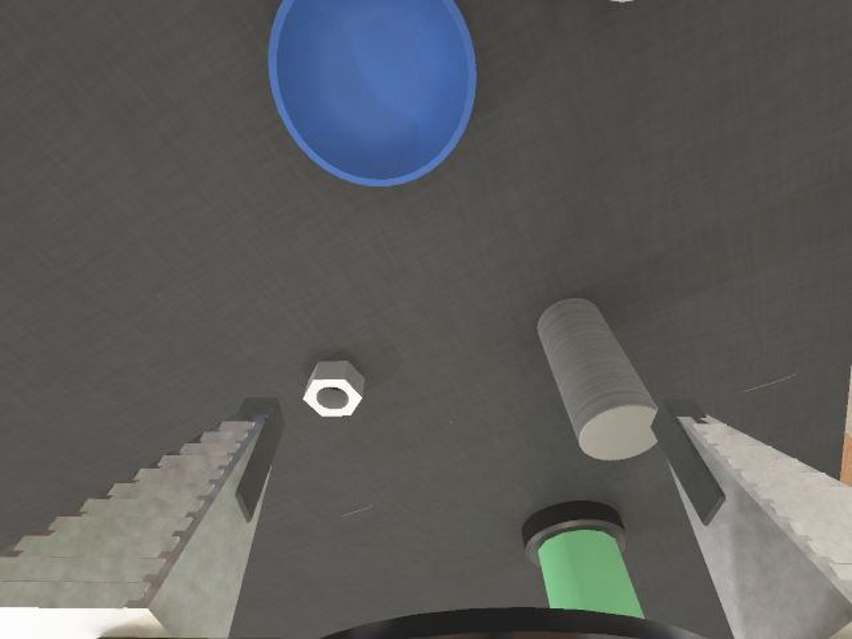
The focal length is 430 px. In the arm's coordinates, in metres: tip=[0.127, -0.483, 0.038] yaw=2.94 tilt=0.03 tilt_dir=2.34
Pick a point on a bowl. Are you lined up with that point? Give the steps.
Bowl: at (373, 84)
Going straight down, the gripper lands at: (444, 217)
Offset right in the picture ~ -0.031 m
Offset up in the picture ~ 0.060 m
Picture right, in the arm's axes = (cos(yaw), sin(yaw)) = (cos(2.94), sin(2.94)) = (-0.980, 0.200)
Picture up, in the arm's axes = (-sin(yaw), cos(yaw)) = (-0.200, -0.980)
Move = offset right * picture right + offset up * picture up = -0.031 * (-0.980, 0.200) + 0.060 * (-0.200, -0.980) = (0.018, -0.065) m
Goal = tip + move = (0.127, -0.483) + (0.018, -0.065) = (0.145, -0.548) m
Length of the move = sqrt(0.018**2 + (-0.065)**2) = 0.067 m
Lined up (within 0.02 m)? 0.067 >= 0.02, so no
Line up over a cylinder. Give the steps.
Cylinder: at (597, 381)
Going straight down, the gripper lands at: (444, 217)
Offset right in the picture ~ 0.067 m
Offset up in the picture ~ -0.051 m
Picture right, in the arm's axes = (cos(yaw), sin(yaw)) = (cos(2.94), sin(2.94)) = (-0.980, 0.200)
Picture up, in the arm's axes = (-sin(yaw), cos(yaw)) = (-0.200, -0.980)
Move = offset right * picture right + offset up * picture up = 0.067 * (-0.980, 0.200) + (-0.051) * (-0.200, -0.980) = (-0.055, 0.063) m
Goal = tip + move = (0.127, -0.483) + (-0.055, 0.063) = (0.072, -0.420) m
Length of the move = sqrt((-0.055)**2 + 0.063**2) = 0.084 m
Lined up already (within 0.02 m)? 0.084 >= 0.02, so no
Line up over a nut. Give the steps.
Nut: at (330, 397)
Going straight down, the gripper lands at: (444, 217)
Offset right in the picture ~ -0.071 m
Offset up in the picture ~ -0.120 m
Picture right, in the arm's axes = (cos(yaw), sin(yaw)) = (cos(2.94), sin(2.94)) = (-0.980, 0.200)
Picture up, in the arm's axes = (-sin(yaw), cos(yaw)) = (-0.200, -0.980)
Move = offset right * picture right + offset up * picture up = -0.071 * (-0.980, 0.200) + (-0.120) * (-0.200, -0.980) = (0.094, 0.103) m
Goal = tip + move = (0.127, -0.483) + (0.094, 0.103) = (0.221, -0.380) m
Length of the move = sqrt(0.094**2 + 0.103**2) = 0.139 m
Lined up already (within 0.02 m)? 0.139 >= 0.02, so no
